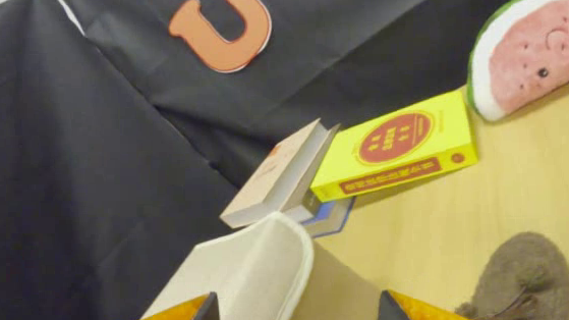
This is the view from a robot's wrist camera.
How far off is the surface at [353, 296] from whoever took this picture? Answer in a sentence.
The estimated depth of the surface at [353, 296] from the camera is 0.267 m.
Between the surface at [394, 56] and the surface at [130, 82], how far is it? Answer in a sentence.
The surface at [130, 82] and the surface at [394, 56] sit about 0.990 m from each other.
What's the distance from my viewpoint to the surface at [210, 183]? Answer in a sentence.
The distance from the camera to the surface at [210, 183] comes out to 1.152 m.
